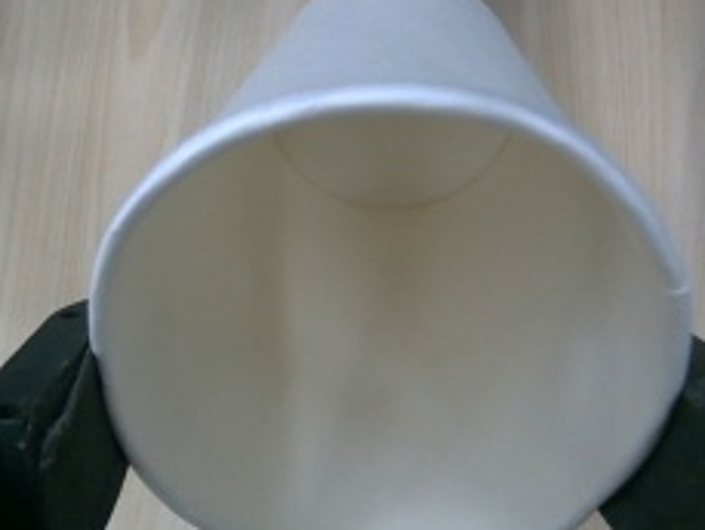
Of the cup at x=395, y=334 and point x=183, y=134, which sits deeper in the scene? Point x=183, y=134.
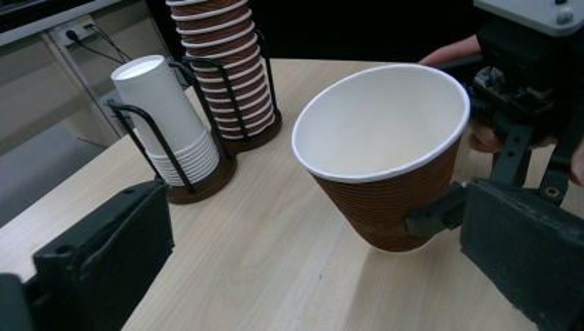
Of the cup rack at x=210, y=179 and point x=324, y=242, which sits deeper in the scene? The cup rack at x=210, y=179.
